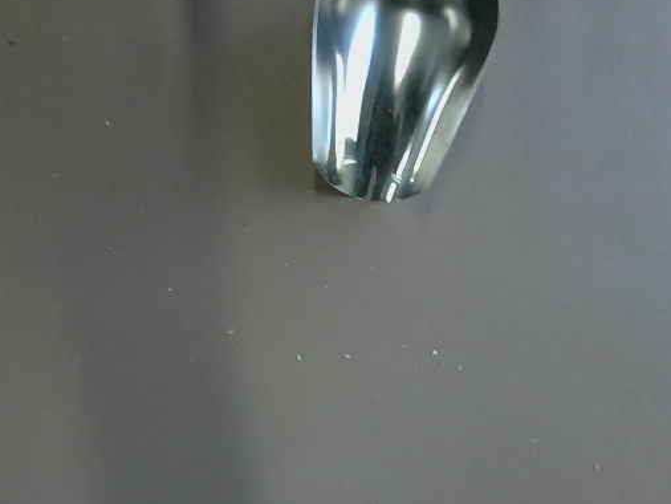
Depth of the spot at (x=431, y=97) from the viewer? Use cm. 35.0 centimetres.
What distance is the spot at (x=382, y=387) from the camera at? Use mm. 372 millimetres.
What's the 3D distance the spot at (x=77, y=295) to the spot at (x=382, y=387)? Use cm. 19.0 centimetres.
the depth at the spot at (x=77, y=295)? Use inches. 14.2 inches.
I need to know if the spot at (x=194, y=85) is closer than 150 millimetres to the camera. No.
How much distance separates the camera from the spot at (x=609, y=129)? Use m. 0.375 metres.
